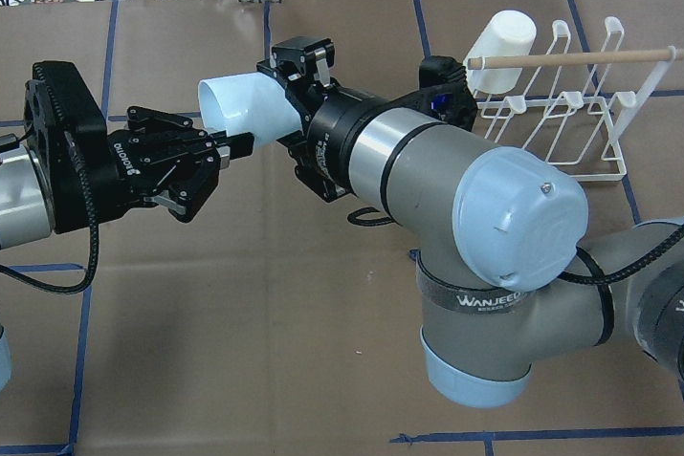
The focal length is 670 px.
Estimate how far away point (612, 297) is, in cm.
45.0
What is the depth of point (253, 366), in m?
0.83
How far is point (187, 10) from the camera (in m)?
1.08
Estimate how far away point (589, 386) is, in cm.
79.6
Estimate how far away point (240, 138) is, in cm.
57.9
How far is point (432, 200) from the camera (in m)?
0.41
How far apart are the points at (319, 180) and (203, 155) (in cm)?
10.8
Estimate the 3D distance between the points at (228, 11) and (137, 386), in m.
0.61
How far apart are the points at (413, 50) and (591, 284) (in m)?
0.66
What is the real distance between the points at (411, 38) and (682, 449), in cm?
66.6
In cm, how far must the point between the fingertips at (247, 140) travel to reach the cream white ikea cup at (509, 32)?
42.5
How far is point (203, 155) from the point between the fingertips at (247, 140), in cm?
5.2
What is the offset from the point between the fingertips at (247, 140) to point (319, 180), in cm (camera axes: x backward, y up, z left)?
-0.1, -3.6, -6.5
